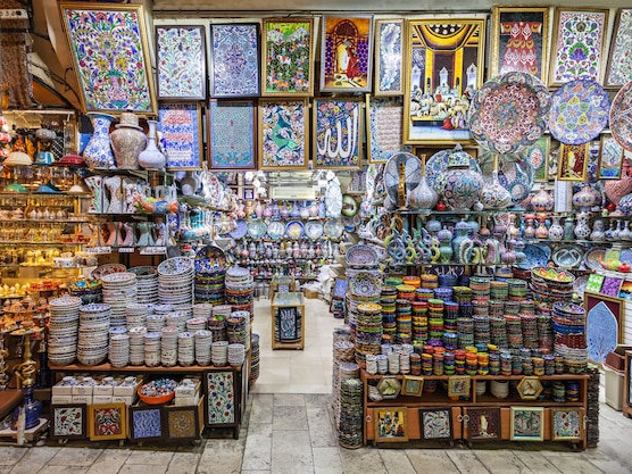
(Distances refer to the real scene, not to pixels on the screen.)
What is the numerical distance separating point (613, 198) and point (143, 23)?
5237 millimetres

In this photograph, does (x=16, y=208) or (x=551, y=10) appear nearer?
(x=551, y=10)

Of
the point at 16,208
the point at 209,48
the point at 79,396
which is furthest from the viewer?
the point at 16,208

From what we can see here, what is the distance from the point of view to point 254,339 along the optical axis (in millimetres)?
3702

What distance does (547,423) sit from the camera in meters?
2.69

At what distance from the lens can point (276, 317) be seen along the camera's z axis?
4.80m

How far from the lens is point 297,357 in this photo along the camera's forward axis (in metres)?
4.49

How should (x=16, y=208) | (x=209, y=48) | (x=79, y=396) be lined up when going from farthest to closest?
(x=16, y=208)
(x=209, y=48)
(x=79, y=396)

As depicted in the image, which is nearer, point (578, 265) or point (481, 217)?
point (481, 217)

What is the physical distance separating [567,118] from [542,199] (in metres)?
1.97

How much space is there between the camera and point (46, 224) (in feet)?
15.8

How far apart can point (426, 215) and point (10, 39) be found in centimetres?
389

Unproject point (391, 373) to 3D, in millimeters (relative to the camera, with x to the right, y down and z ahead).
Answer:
(546, 990, 2679)

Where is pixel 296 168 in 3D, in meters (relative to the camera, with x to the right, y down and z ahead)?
(-0.18, -0.60, 3.21)

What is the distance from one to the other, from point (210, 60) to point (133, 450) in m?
3.04

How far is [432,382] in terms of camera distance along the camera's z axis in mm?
2875

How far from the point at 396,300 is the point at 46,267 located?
184 inches

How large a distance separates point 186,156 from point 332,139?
1.30 m

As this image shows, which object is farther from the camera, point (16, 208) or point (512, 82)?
point (16, 208)

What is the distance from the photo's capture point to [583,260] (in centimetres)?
482

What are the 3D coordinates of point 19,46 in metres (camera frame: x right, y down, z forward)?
(-2.55, -1.64, 3.08)

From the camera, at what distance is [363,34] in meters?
3.01

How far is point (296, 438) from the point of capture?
273 cm
